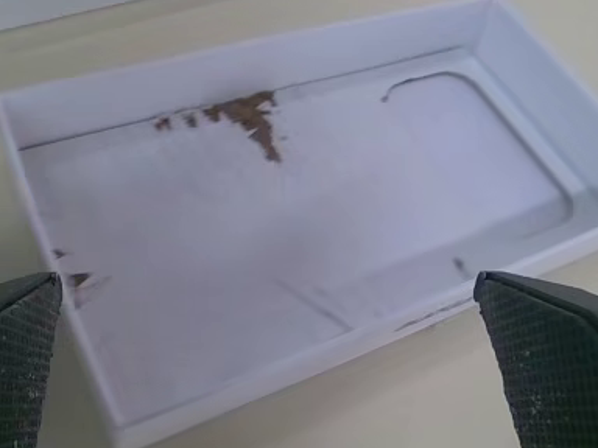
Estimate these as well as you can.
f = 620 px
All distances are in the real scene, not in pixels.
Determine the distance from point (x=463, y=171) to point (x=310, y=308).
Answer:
89 mm
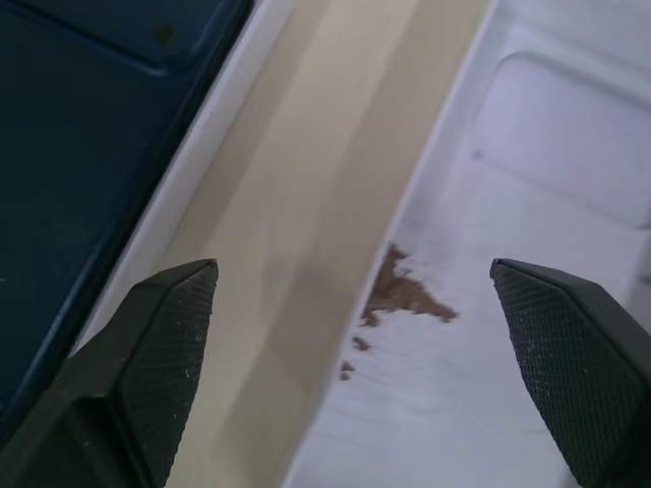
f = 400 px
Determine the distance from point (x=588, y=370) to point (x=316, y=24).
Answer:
143 mm
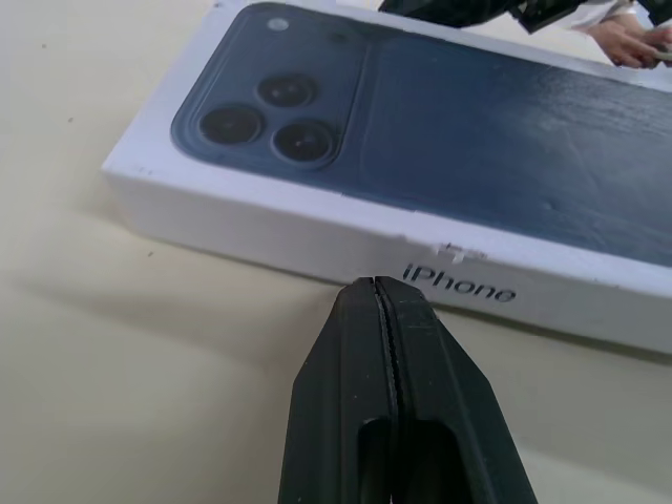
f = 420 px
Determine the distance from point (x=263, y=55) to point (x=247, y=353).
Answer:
81 mm
